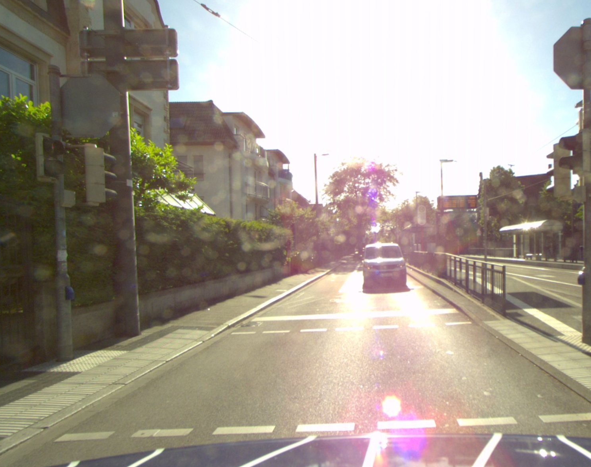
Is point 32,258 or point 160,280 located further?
point 160,280

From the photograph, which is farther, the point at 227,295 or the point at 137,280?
the point at 227,295

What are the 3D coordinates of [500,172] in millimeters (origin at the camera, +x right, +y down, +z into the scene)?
(35154, -10658, 56288)

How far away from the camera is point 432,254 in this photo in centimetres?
1555

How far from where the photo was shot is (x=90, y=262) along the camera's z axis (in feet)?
21.5

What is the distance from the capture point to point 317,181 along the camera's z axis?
1249 inches

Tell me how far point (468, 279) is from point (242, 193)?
1970cm

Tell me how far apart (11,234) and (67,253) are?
64 cm

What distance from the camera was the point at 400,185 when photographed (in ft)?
200

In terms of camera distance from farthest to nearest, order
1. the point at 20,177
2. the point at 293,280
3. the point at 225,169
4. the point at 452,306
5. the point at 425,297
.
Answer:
the point at 225,169, the point at 293,280, the point at 425,297, the point at 452,306, the point at 20,177

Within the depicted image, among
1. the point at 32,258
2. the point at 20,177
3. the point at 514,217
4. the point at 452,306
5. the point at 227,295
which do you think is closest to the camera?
the point at 32,258

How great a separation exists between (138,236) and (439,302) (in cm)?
734

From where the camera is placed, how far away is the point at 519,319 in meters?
6.38

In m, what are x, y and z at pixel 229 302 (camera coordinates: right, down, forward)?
(-1.83, 2.12, 11.54)

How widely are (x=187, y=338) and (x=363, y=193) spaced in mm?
57113

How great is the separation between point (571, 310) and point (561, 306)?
462 mm

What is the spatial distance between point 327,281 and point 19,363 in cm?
1431

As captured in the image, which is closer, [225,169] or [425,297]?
[425,297]

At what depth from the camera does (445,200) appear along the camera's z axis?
13172mm

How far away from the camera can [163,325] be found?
28.1ft

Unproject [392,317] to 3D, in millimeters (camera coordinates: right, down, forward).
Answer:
(2279, 1949, 8011)

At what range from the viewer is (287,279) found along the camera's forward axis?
63.5ft

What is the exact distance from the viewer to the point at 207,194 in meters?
26.1
